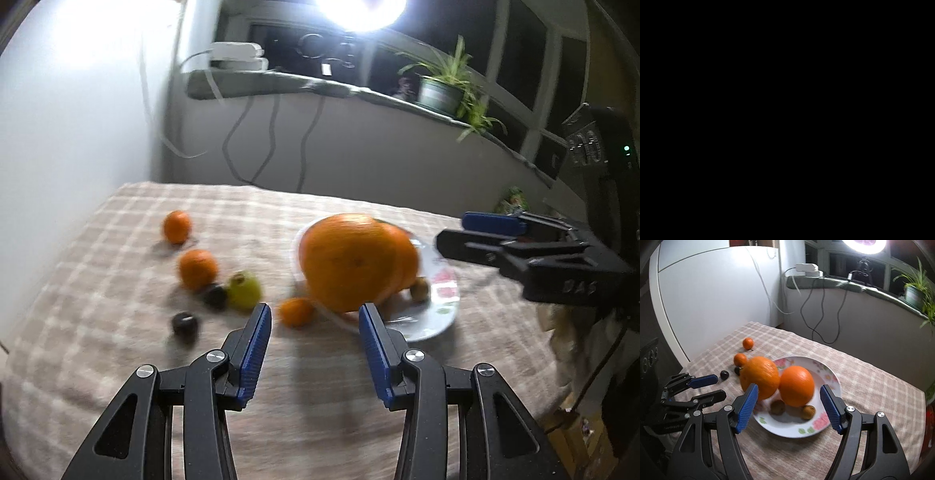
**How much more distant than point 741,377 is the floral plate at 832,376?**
Approx. 4.7 centimetres.

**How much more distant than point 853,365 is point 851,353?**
Approx. 30.0 centimetres.

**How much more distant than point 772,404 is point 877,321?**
Approx. 19.3 centimetres.

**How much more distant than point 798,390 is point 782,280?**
Approx. 40.3 centimetres.

